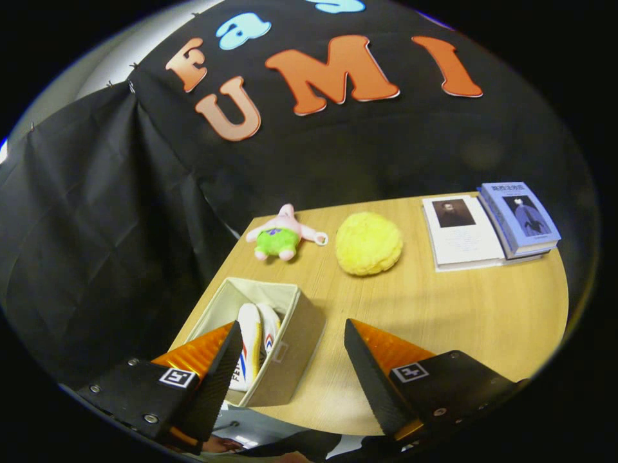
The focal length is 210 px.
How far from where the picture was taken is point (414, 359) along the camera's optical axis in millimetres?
78

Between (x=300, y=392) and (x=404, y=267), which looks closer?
(x=300, y=392)

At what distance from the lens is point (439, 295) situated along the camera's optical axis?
387 millimetres

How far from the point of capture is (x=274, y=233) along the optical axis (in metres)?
0.644

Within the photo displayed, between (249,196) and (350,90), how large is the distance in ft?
2.447

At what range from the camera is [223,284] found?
445 millimetres

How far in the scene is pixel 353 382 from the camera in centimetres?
30.5

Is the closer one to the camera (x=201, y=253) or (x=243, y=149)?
(x=243, y=149)

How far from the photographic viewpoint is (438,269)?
0.435m

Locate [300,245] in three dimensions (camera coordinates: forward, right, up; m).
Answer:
(0.697, -0.026, -0.055)

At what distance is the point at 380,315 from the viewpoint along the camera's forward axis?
16.35 inches

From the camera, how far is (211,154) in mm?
895

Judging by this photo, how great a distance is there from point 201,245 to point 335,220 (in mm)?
770

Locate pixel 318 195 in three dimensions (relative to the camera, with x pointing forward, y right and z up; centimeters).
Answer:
(89.2, 4.1, 17.9)

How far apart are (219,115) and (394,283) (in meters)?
0.954

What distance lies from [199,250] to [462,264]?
117.6 centimetres

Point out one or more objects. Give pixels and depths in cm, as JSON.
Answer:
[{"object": "storage box", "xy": [295, 334], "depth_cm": 32.2}, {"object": "table", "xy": [452, 308], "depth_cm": 34.6}]

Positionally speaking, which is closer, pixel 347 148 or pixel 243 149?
pixel 347 148
